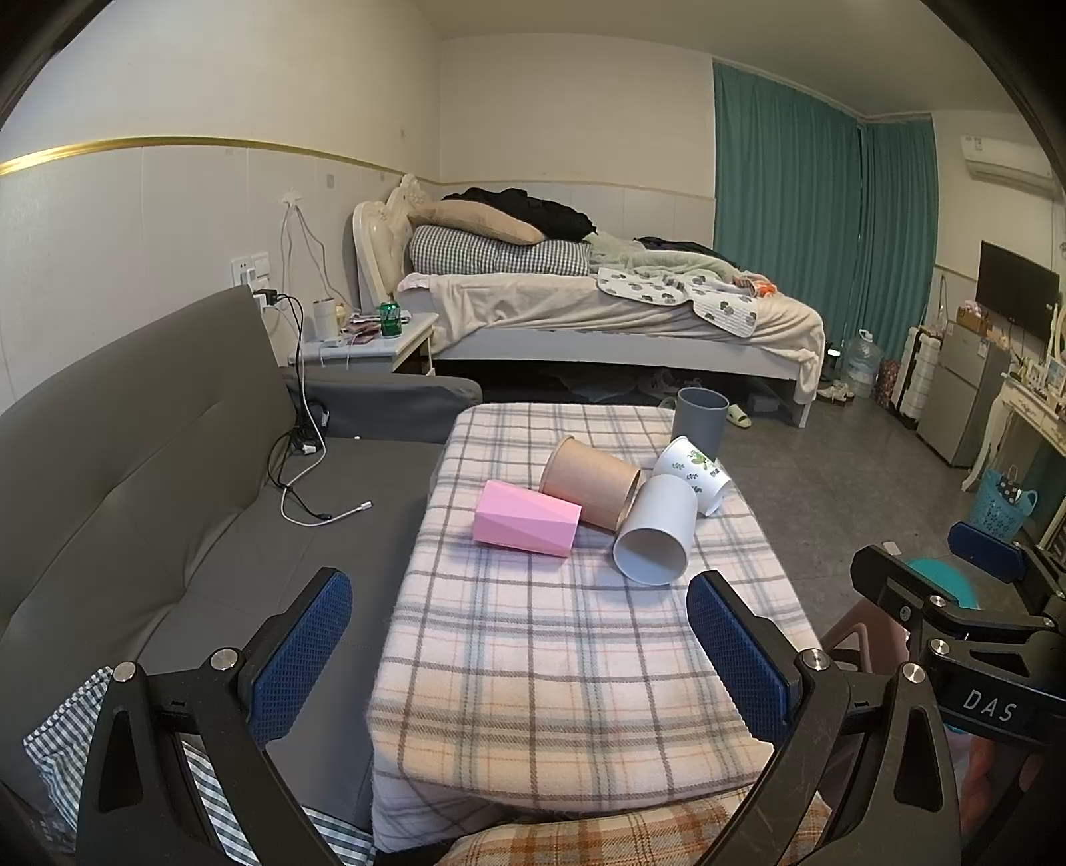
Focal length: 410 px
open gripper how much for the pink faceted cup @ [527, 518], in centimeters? 5.9 centimeters
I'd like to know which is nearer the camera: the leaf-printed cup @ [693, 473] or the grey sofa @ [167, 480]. the leaf-printed cup
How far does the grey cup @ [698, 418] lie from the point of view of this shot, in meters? 0.479 meters
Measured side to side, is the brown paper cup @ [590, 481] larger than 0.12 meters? no
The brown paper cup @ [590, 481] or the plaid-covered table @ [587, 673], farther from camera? the brown paper cup
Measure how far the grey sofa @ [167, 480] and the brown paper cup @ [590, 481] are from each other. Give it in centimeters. 73.7 centimeters
